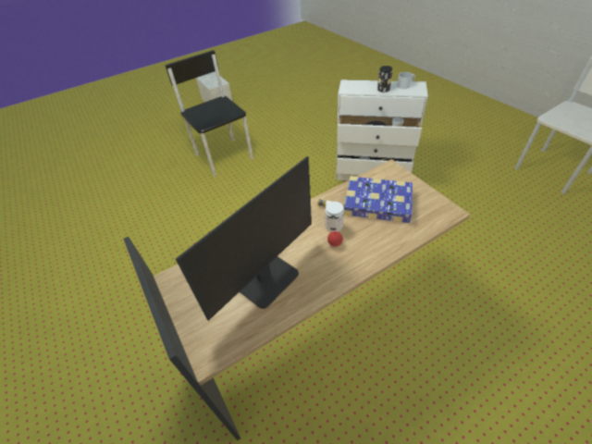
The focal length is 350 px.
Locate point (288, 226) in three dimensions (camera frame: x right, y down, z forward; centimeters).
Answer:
(-3.0, 1.6, 132.4)

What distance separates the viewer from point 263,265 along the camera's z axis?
131.1cm

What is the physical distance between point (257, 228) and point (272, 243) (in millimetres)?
138

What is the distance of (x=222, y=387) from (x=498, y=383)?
1.429 m

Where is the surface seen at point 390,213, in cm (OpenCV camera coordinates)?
(41.7, -3.9, 154.1)

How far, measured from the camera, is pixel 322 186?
290.6cm

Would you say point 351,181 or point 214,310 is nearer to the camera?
point 214,310

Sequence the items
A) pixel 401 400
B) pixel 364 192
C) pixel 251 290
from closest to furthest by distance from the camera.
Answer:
pixel 251 290
pixel 364 192
pixel 401 400

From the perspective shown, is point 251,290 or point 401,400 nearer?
point 251,290

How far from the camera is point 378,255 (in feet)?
4.755

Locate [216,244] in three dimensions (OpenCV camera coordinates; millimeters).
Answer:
(-236, 68, 1045)

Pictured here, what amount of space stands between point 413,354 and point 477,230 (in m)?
1.084

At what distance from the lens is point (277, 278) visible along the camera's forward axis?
54.79 inches

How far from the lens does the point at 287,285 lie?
136.8 centimetres

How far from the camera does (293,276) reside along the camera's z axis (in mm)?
1396

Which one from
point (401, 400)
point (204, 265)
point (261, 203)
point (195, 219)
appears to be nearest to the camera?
point (204, 265)

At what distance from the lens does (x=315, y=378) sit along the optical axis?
1865 mm

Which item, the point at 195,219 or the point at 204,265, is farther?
the point at 195,219

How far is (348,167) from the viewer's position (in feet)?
8.854

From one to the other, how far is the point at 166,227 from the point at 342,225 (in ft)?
5.490

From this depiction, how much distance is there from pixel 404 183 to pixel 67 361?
2.108 meters

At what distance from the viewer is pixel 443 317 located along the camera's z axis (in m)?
2.054

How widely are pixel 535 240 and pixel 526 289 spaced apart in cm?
43.7
